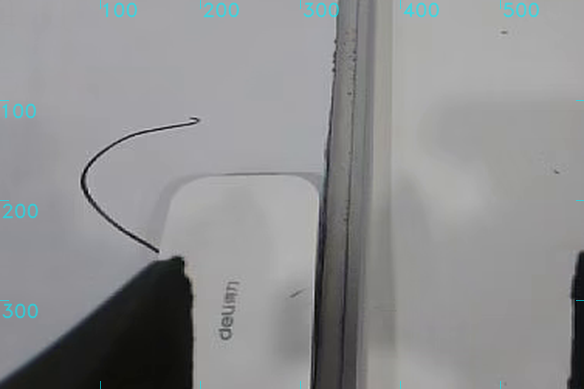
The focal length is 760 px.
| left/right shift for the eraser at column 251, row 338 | left: 4.3 cm |
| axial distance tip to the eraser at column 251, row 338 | 12.0 cm |
